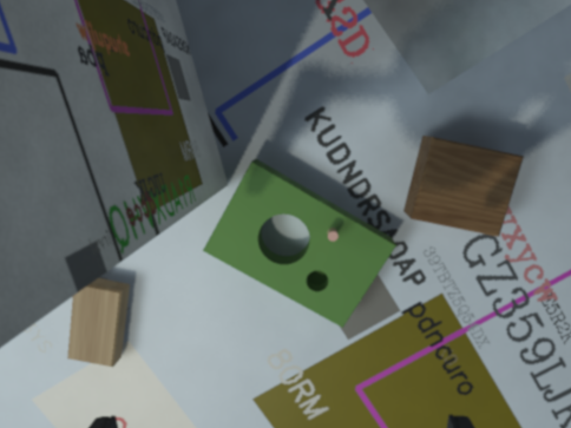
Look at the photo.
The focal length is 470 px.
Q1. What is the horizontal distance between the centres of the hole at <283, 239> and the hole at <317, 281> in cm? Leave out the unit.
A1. 2.7

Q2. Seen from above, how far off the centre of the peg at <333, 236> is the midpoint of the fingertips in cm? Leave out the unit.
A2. 4.3

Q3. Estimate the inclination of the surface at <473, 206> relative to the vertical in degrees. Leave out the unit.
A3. 90

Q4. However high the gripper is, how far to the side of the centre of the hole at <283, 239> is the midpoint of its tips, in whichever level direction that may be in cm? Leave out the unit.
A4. 3.6

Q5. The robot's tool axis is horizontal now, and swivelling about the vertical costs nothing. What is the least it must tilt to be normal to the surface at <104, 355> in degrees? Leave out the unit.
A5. 90

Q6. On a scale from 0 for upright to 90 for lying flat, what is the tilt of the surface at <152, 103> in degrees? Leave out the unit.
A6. 0

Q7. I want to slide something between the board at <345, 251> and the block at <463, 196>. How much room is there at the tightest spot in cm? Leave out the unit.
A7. 1.5

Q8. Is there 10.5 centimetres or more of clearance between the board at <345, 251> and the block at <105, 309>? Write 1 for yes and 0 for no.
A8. 0

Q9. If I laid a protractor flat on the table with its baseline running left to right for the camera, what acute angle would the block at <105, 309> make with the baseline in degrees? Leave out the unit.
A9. 79

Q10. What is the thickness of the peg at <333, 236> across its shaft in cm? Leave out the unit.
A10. 0.5

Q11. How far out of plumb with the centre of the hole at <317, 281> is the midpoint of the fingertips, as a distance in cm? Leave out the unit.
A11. 1.8

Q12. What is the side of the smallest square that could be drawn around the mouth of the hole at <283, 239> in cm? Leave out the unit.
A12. 2.6

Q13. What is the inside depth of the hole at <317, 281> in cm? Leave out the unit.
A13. 1.0

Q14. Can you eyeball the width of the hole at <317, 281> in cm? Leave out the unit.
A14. 1.2

